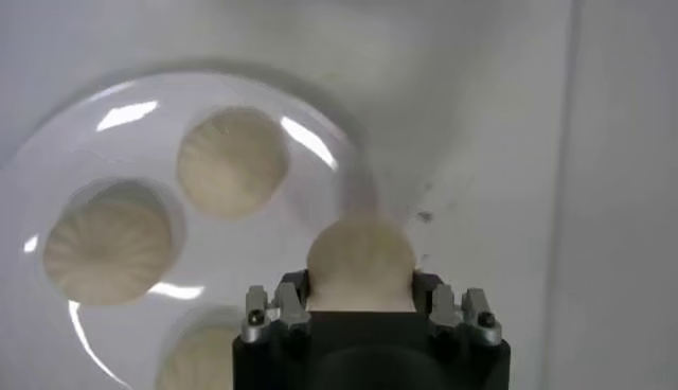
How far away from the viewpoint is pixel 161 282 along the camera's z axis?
280mm

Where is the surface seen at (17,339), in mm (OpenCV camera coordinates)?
(-242, 104, 260)

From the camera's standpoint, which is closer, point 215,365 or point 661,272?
point 215,365

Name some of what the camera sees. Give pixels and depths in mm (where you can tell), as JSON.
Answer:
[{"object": "plate", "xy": [127, 117], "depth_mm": 264}, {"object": "held baozi", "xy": [360, 254]}]

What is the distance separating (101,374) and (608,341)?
48.3 cm

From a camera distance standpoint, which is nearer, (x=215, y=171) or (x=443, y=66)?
(x=215, y=171)

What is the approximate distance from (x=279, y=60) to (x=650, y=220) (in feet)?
1.415

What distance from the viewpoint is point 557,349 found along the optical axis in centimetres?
35.9

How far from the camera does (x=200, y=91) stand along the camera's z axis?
0.273 m

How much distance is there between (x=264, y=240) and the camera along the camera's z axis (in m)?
0.297

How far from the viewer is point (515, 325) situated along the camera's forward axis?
0.356m

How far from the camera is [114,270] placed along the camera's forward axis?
0.822 ft

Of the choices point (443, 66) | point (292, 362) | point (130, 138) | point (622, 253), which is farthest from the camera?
point (622, 253)

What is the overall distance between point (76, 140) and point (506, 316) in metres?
0.408

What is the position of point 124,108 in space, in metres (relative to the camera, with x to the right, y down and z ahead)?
(-0.164, -0.068, 0.262)

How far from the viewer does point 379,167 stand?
12.72 inches

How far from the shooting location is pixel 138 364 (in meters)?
0.276

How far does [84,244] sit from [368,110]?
0.811 feet
